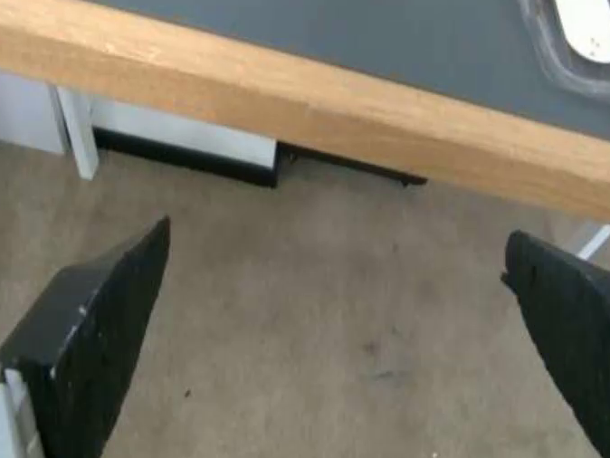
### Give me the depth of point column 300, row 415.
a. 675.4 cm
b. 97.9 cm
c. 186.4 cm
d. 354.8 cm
b

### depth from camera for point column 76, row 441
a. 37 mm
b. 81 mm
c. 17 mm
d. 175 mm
b

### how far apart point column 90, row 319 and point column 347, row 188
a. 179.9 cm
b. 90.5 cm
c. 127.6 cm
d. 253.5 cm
c

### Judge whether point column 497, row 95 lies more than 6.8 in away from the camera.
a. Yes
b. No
a

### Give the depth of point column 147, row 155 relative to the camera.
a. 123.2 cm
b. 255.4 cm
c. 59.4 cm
a

